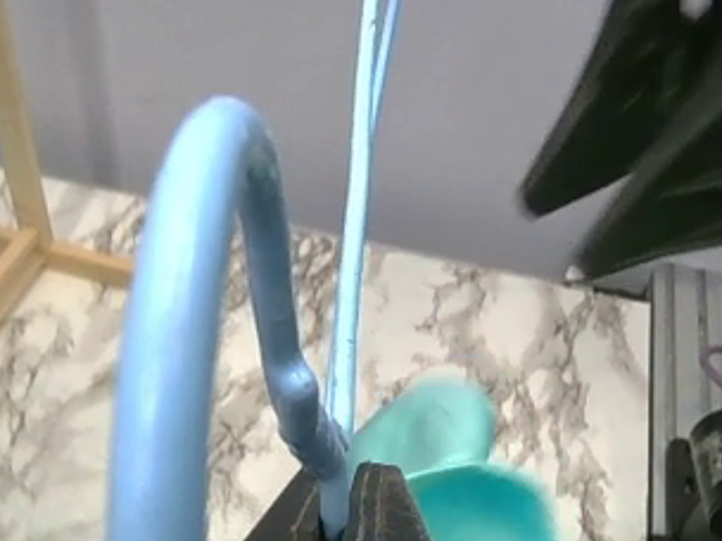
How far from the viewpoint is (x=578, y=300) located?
83.7 cm

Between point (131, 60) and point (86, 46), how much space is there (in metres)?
0.041

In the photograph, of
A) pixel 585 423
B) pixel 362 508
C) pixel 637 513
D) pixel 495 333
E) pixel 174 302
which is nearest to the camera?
pixel 174 302

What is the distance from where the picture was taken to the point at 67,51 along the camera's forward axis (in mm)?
851

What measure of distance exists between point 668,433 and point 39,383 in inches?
19.65

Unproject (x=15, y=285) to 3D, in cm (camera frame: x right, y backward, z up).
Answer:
(-28.3, -77.5, -1.4)

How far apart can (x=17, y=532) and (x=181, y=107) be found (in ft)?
1.337

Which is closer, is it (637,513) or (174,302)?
(174,302)

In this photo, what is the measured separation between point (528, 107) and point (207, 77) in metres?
0.278

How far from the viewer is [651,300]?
0.849 meters

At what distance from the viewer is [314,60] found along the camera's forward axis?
2.623 feet

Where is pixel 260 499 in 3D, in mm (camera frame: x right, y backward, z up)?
(-73, -663, -166)

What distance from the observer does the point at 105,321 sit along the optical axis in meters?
0.773

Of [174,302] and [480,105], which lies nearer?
[174,302]

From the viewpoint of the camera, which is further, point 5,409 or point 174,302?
point 5,409

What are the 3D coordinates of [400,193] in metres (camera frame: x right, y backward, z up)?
(0.037, -0.873, 0.069)

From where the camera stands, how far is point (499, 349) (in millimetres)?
786

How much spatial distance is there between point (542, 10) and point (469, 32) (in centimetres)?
6.0

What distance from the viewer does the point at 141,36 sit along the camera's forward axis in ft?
2.702

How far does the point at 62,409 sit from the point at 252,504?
168 millimetres

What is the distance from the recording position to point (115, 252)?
83.2 centimetres

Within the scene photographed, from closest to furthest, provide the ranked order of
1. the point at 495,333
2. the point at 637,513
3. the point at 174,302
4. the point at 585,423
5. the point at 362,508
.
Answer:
the point at 174,302
the point at 362,508
the point at 637,513
the point at 585,423
the point at 495,333

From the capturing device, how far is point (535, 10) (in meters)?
0.726
